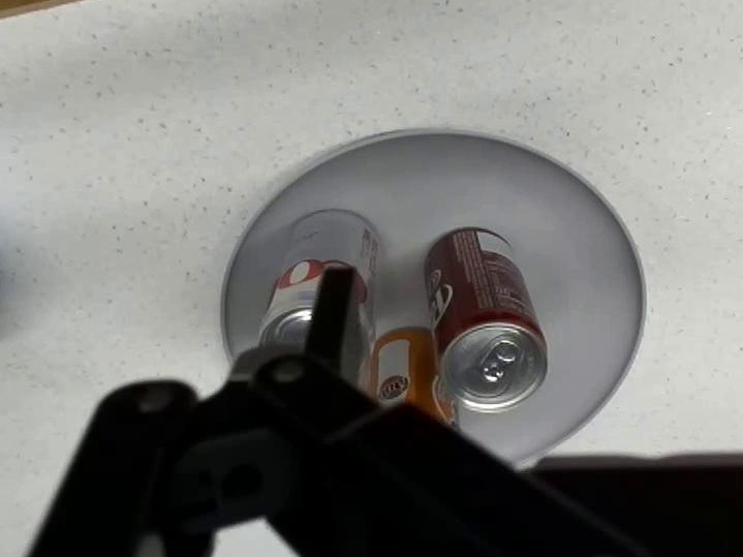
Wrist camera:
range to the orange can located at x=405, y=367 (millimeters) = 450
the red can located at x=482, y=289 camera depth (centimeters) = 39
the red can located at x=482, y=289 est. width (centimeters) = 5
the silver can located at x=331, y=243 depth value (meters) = 0.41
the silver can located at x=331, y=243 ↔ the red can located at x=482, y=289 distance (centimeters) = 9
